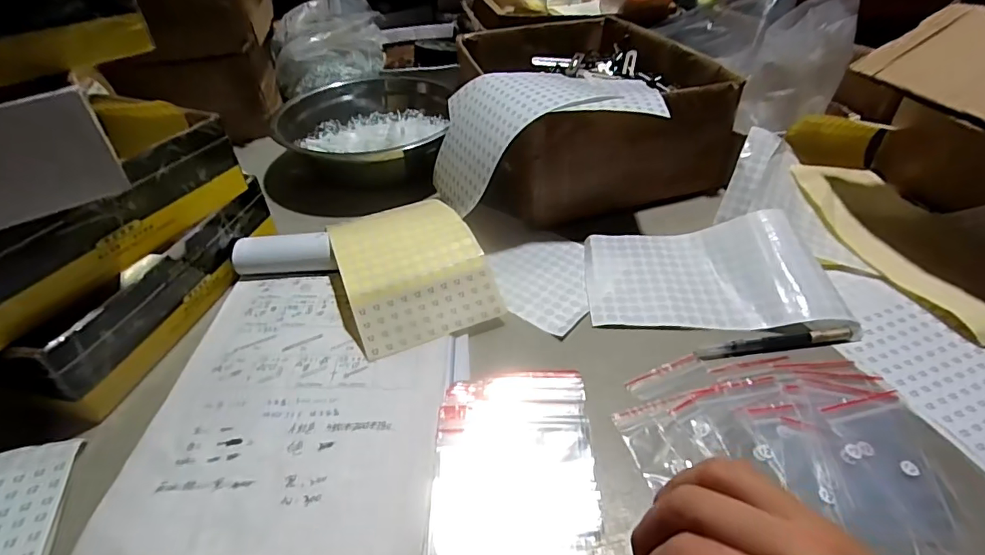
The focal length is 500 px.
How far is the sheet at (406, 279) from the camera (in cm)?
46.2
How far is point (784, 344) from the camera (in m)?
0.404
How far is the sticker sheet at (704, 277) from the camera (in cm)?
46.4
